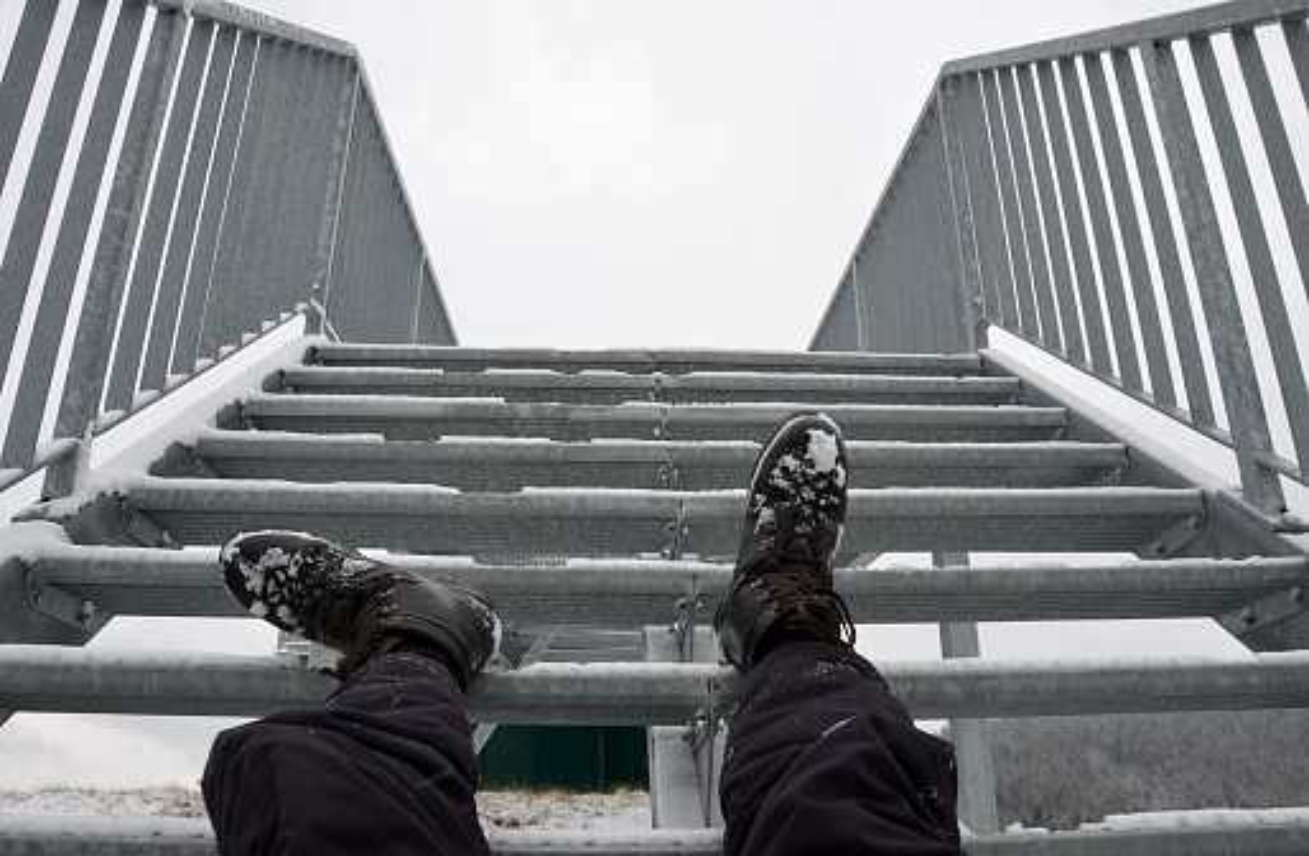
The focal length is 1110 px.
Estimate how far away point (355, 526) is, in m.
1.42
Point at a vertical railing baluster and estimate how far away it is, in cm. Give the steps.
Location: (1213, 278)
Edge pixels: (1157, 44), (1269, 513)
Size in the image = sqrt((1269 - 1157)**2 + (513 - 44)**2) = 482 px
True size ~ 66.1 cm
Distance = focal length * true size / size in the image = 1110 * 66.1 / 482 = 152.2 cm
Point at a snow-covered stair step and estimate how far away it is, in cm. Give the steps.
Location: (676, 577)
Edge pixels: (34, 577), (1297, 587)
Size in the image = sqrt((1297 - 34)**2 + (587 - 577)**2) = 1263 px
True size ~ 145.0 cm
Distance = focal length * true size / size in the image = 1110 * 145.0 / 1263 = 127.4 cm
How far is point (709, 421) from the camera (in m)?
1.83
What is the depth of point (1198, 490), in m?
1.50
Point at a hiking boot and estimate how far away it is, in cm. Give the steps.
Location: (357, 602)
Edge pixels: (222, 561), (495, 645)
Size in the image = sqrt((495 - 222)**2 + (645 - 561)**2) = 286 px
True size ~ 28.9 cm
Distance = focal length * true size / size in the image = 1110 * 28.9 / 286 = 112.2 cm
